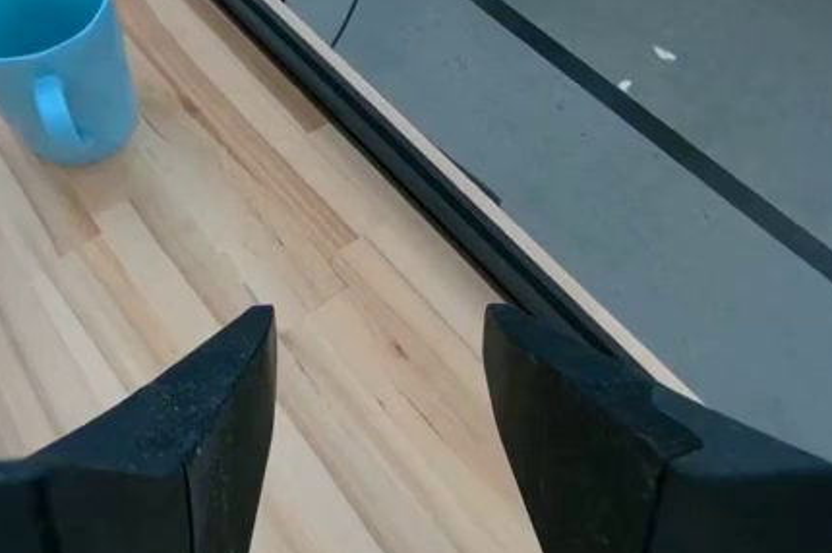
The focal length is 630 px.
**Along the gripper's pointing direction, how far is the fingertip plane from the blue mug, in cm? A rough figure will do. Just the number.**
29

**Measure the sideways offset of the blue mug from the jaws. Measure in cm. A rough figure will do. Just the number. Use signs: + is left.**
19

